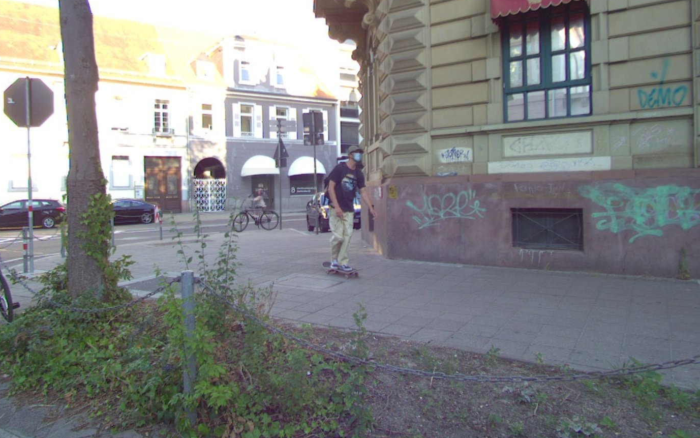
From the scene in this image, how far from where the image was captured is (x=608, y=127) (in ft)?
22.5

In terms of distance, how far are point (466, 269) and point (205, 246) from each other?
665 centimetres

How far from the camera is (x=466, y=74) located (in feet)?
25.3

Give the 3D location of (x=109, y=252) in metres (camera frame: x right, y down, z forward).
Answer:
(-2.37, 0.32, 4.79)

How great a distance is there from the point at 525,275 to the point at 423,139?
8.14 feet

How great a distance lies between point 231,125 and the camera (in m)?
34.5

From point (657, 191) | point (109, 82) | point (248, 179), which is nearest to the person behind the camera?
point (657, 191)

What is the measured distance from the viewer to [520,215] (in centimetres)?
747

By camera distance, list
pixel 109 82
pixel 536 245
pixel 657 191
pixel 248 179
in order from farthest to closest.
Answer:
pixel 248 179
pixel 109 82
pixel 536 245
pixel 657 191

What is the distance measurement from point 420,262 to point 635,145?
317cm

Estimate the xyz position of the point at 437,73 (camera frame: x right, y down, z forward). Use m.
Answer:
(1.33, -2.21, 7.94)

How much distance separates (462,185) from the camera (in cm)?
767

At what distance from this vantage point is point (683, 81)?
6.45 metres

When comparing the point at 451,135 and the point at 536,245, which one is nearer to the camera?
the point at 536,245

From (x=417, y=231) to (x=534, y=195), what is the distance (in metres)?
1.75

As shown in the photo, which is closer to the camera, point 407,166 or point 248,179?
point 407,166

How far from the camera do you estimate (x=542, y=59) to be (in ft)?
23.9

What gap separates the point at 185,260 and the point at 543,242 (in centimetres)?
600

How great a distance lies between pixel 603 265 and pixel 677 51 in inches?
105

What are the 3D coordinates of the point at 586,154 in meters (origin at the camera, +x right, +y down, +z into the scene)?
(3.07, -0.83, 6.99)

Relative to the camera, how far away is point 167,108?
104ft

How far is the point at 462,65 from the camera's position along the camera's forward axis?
25.4 ft

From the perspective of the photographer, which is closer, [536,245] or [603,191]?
[603,191]
